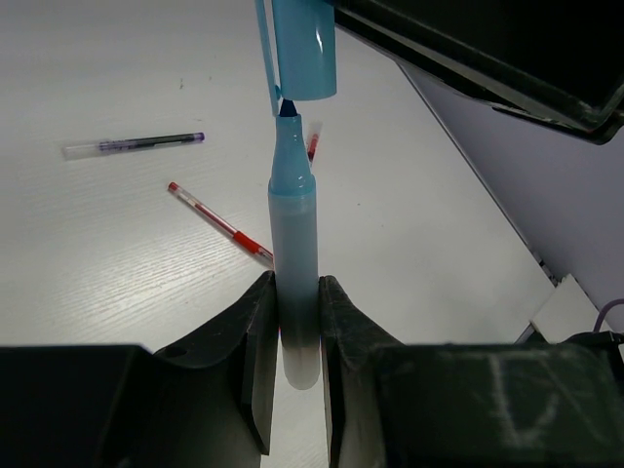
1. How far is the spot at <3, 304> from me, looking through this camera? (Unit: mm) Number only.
283
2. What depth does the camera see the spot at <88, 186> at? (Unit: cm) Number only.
35.2
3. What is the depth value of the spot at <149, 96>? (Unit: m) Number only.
0.432
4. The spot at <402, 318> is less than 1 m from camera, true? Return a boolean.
True
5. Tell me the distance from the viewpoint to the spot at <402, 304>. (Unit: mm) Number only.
475
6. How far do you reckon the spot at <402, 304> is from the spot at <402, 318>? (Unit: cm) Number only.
1.8
